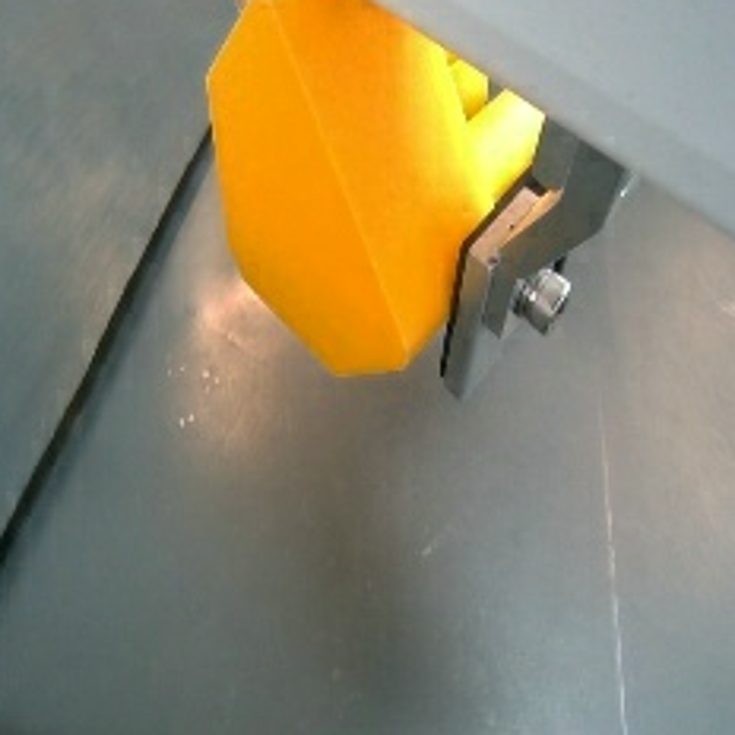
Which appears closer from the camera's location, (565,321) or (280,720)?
(280,720)

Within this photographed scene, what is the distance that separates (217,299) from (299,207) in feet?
0.546

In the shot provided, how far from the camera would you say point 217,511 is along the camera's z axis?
0.215 metres

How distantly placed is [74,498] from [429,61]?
20.1 cm

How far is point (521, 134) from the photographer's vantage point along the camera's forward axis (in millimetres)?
151

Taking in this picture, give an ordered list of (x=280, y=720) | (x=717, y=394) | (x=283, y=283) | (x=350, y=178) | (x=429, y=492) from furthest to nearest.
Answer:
(x=717, y=394) > (x=429, y=492) > (x=280, y=720) > (x=283, y=283) > (x=350, y=178)

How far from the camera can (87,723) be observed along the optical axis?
6.93 inches

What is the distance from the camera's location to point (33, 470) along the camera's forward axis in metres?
0.210

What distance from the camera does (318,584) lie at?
0.202 m

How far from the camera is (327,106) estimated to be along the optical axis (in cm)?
10.6

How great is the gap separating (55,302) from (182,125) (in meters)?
0.127

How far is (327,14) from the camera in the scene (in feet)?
0.343

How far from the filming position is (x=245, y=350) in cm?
25.5

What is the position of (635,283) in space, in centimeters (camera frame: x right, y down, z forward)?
(15.2, -3.6, 28.3)

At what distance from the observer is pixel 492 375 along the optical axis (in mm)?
251

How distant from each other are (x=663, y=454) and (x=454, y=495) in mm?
101

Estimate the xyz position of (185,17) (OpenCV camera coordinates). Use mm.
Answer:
(-127, -183, 336)

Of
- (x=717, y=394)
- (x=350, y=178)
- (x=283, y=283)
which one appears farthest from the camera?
(x=717, y=394)

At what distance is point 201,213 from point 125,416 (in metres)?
0.113

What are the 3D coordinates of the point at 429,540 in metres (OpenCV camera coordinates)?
(0.026, 0.055, 0.212)

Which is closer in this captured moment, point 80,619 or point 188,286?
point 80,619

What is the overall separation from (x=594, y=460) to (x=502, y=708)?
0.096 meters
